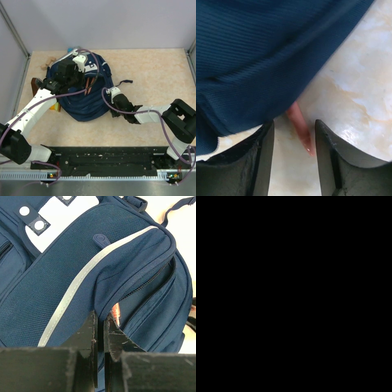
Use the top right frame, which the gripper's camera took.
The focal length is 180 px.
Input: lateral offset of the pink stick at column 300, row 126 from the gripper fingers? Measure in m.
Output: right 0.004 m
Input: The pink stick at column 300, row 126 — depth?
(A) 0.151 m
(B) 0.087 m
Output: A
